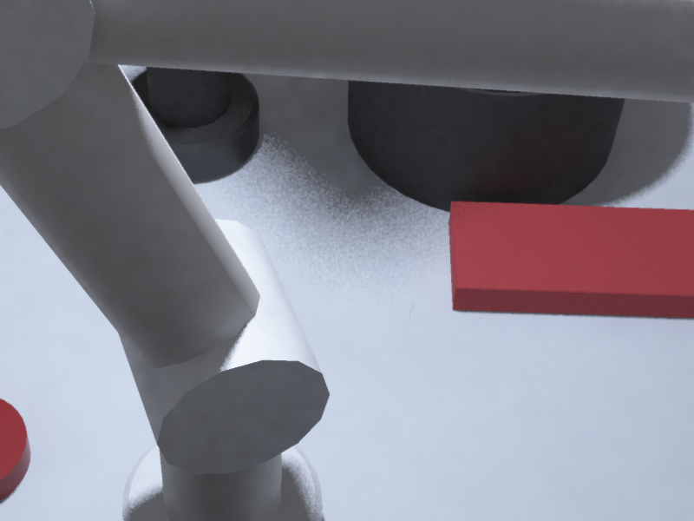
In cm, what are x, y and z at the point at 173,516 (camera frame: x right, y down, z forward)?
(-9.4, 13.8, 81.0)

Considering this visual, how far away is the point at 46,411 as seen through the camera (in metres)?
0.909

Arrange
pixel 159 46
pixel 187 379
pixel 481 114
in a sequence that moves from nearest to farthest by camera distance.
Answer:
pixel 159 46 → pixel 187 379 → pixel 481 114

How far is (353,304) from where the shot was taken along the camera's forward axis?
97.4 cm

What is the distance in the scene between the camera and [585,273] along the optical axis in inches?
38.12

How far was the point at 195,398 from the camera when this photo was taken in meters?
0.678

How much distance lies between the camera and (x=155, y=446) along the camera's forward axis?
0.854 m

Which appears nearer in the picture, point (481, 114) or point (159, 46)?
point (159, 46)

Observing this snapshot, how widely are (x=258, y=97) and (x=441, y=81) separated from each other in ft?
1.596

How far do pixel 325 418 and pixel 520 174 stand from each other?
0.217 metres

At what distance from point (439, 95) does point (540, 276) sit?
0.133 metres

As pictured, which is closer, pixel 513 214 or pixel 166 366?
pixel 166 366

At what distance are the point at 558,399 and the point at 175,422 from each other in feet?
1.056

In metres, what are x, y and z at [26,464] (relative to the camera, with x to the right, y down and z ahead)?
(-0.187, 0.119, 0.877)

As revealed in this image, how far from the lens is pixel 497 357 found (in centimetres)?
95.0

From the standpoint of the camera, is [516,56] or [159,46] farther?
[516,56]

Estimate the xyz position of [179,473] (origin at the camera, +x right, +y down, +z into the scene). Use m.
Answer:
(-0.086, 0.109, 0.769)

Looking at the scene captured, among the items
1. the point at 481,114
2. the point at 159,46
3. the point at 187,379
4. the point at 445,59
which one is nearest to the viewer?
the point at 159,46

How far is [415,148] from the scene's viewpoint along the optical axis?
1.001 m

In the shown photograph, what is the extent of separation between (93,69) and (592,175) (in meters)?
0.563

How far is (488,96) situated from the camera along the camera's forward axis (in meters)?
0.943

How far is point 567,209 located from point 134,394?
314 mm

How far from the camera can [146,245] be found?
0.613m
